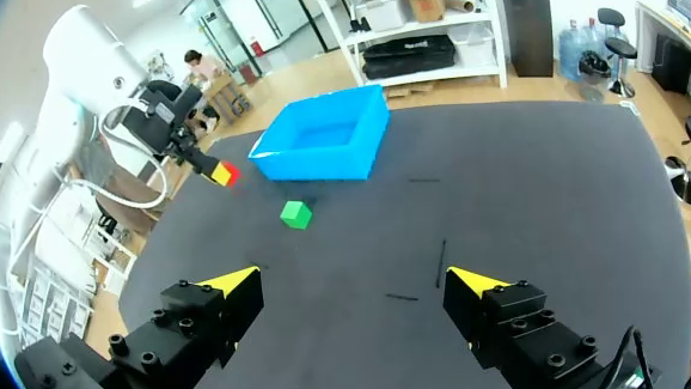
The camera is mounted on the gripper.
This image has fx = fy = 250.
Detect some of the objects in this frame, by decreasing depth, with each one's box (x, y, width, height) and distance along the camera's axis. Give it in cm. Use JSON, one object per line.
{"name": "black bag", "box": [363, 35, 92, 44], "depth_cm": 169.3}
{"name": "white metal shelf", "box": [366, 65, 134, 21], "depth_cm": 157.9}
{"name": "white metal shelf", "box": [344, 10, 146, 37], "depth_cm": 126.5}
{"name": "blue plastic bin", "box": [247, 85, 143, 96], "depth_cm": 49.3}
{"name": "green cube", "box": [281, 201, 31, 29], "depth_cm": 35.7}

